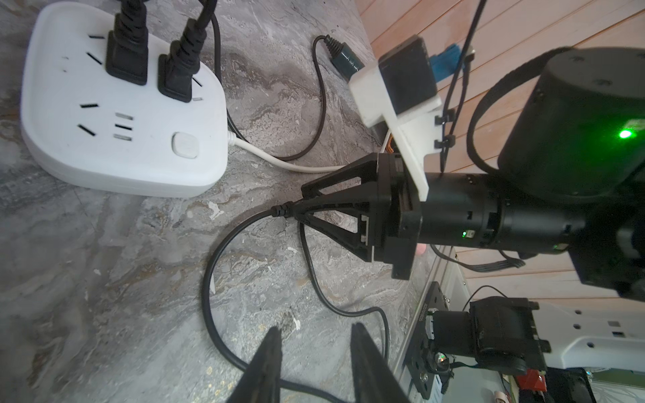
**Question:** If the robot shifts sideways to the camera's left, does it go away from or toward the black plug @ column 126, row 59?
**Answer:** Toward.

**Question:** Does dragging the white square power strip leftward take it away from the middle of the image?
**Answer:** Yes.

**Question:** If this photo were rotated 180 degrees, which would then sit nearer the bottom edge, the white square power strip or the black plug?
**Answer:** The black plug.

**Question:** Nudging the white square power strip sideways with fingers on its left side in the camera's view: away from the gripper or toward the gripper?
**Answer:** Toward the gripper.

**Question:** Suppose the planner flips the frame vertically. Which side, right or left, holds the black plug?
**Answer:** Left.

